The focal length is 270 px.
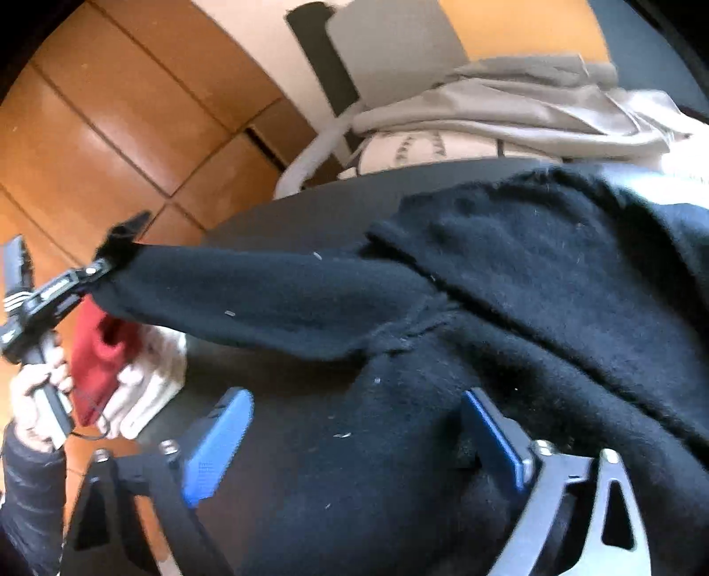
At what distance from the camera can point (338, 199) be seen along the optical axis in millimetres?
330

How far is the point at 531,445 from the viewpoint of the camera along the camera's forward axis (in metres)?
0.066

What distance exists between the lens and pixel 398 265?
163 mm

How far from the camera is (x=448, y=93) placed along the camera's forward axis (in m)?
0.426

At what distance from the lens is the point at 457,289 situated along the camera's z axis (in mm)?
138

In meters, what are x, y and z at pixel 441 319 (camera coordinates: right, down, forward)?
(0.046, 0.006, 0.137)

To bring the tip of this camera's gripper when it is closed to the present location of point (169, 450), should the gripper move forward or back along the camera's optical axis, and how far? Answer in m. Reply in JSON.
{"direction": "back", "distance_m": 0.066}

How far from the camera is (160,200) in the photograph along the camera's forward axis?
0.714m

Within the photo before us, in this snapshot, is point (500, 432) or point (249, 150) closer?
point (500, 432)

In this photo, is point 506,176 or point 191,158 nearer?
point 506,176

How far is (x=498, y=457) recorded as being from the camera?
72mm

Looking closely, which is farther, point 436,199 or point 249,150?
point 249,150

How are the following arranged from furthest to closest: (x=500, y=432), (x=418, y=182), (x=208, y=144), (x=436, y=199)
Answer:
(x=208, y=144) → (x=418, y=182) → (x=436, y=199) → (x=500, y=432)

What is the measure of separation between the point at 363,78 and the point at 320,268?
2.650ft

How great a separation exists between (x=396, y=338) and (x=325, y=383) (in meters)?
0.076

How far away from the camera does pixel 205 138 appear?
2.537 ft

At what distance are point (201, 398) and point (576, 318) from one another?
0.350 m

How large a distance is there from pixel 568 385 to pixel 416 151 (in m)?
0.524

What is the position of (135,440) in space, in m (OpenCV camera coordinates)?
(-0.379, 0.232, 0.321)

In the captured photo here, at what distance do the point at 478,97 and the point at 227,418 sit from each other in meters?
0.625

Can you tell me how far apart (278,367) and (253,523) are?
13.7 cm

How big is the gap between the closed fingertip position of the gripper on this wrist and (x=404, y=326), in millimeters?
40

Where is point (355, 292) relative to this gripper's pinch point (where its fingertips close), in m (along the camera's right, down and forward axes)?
(0.001, -0.045, 0.022)

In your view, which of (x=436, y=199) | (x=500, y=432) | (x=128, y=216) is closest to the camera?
(x=500, y=432)

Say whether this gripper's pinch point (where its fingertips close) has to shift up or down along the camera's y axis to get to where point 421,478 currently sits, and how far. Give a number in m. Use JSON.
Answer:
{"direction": "down", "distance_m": 0.043}

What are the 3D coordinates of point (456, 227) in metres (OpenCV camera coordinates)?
(0.064, -0.049, 0.154)

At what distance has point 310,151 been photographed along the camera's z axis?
0.615 m
